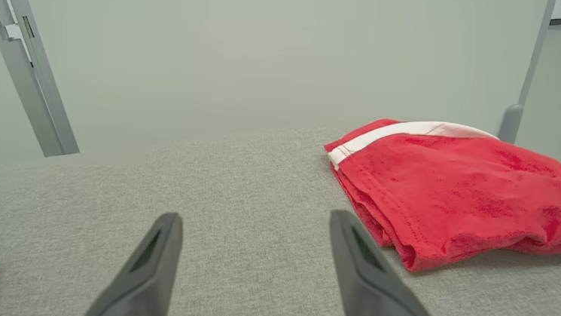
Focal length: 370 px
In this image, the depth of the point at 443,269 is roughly 257 millimeters.
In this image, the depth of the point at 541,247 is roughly 251 millimeters.
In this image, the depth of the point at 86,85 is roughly 680 millimeters.
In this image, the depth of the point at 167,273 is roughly 88 millimeters.
